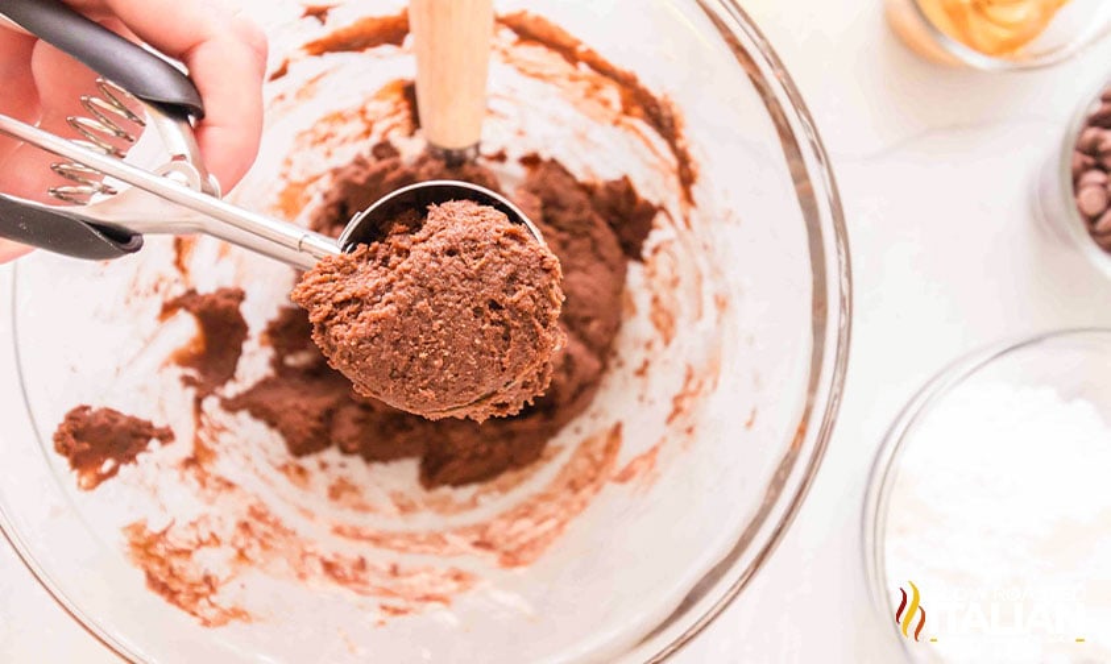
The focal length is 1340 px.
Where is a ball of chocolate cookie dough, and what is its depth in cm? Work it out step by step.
Pixel: (440, 314)
Edge pixels: (293, 298), (556, 316)
Apparent size = √((556 - 293)² + (316 - 298)²) = 264 px
Real size ≈ 5.0 cm
Distance = focal length · real size / apparent size = 1340 · 5.0 / 264 = 25.4 cm
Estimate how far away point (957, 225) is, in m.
0.334
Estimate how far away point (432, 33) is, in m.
0.262
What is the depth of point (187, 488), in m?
0.305
